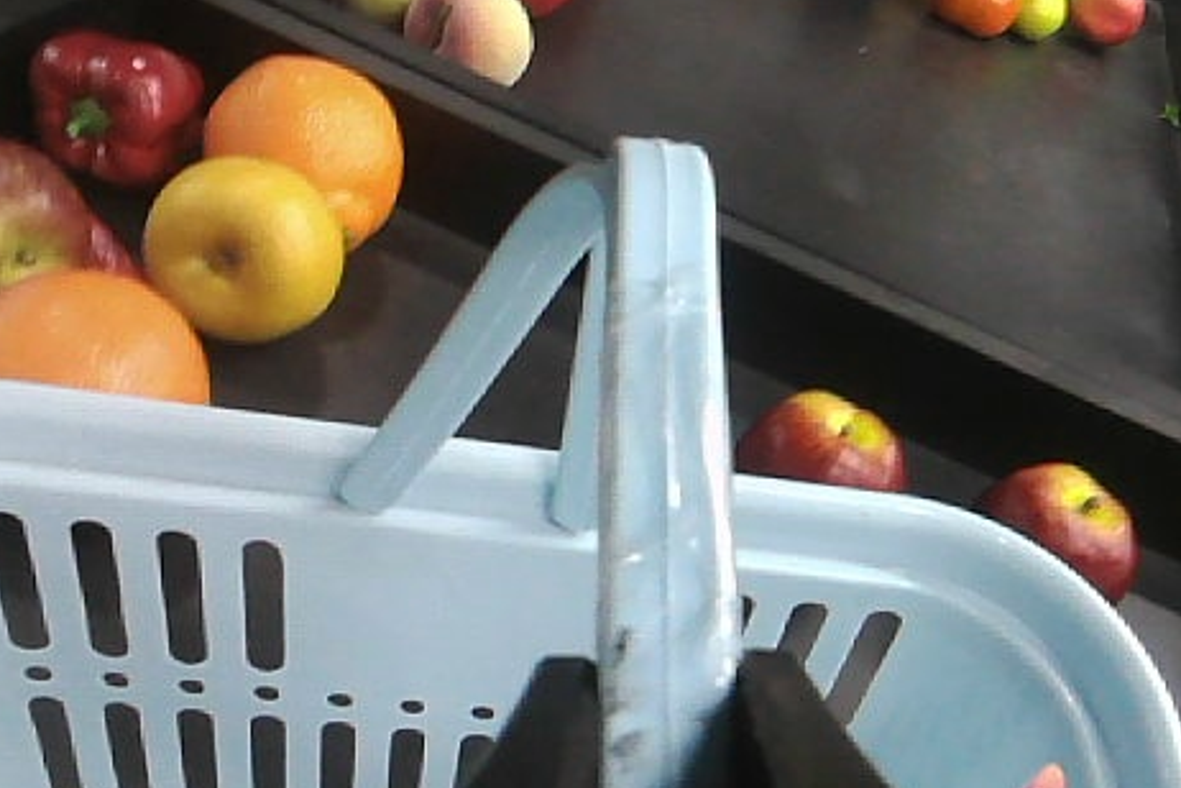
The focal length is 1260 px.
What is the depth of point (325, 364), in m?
0.600
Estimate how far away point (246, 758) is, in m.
0.298
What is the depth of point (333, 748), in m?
0.303
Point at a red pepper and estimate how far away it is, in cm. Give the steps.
Pixel: (118, 103)
Edges: (98, 178), (127, 42)
Span in pixels = √((127 − 98)² + (178 − 42)²) = 139 px
Real span ≈ 6.6 cm
Depth = focal length × real span ÷ span in pixels = 1260 × 6.6 ÷ 139 = 59.8 cm
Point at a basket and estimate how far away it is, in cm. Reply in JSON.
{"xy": [203, 653], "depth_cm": 28.1}
